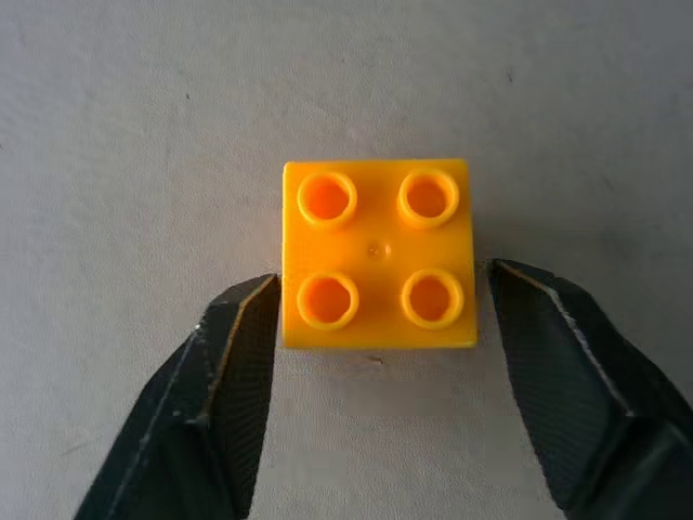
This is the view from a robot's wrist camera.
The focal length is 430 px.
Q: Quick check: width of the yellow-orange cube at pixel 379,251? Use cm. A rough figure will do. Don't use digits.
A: three centimetres
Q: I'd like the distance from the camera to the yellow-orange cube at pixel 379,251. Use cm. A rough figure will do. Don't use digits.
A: eight centimetres
